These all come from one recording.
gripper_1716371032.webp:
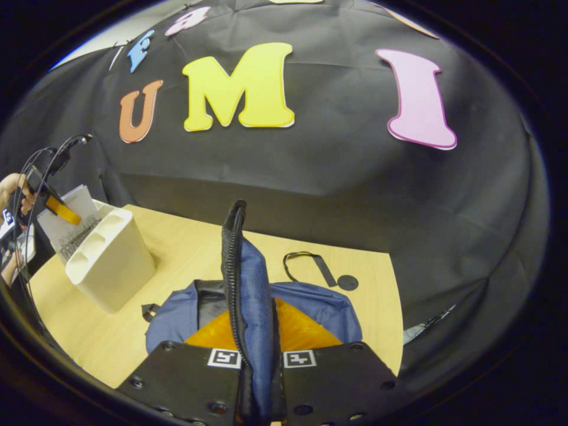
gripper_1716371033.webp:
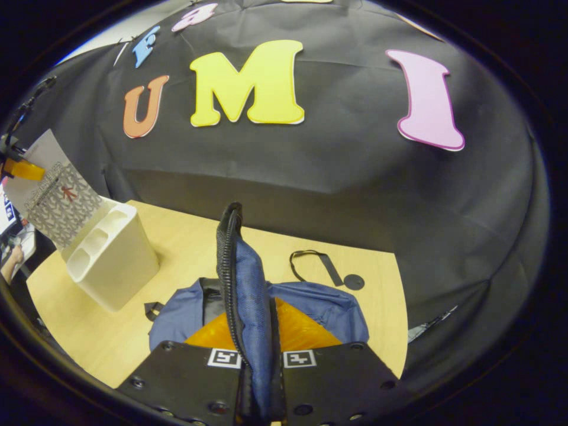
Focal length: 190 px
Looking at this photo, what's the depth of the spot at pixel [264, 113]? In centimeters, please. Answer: 41.7 cm.
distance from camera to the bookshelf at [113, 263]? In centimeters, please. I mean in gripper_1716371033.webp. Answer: 24.8 cm.
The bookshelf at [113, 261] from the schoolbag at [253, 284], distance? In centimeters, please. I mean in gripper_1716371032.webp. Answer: 36.6 cm.
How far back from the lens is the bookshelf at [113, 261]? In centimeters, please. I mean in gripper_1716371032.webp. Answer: 25.8 cm.
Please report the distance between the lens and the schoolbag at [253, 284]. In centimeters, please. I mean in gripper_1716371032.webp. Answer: 10.9 cm.
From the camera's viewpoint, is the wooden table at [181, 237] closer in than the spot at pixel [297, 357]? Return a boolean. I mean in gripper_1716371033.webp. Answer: False
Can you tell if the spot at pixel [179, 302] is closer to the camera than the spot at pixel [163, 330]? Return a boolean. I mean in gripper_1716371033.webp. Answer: False
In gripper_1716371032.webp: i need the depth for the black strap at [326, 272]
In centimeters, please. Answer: 46.6 cm.
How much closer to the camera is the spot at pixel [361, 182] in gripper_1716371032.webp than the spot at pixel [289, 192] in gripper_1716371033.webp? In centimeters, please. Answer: 7.3 cm.
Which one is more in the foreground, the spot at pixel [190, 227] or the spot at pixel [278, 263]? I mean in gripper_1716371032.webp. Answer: The spot at pixel [278, 263].
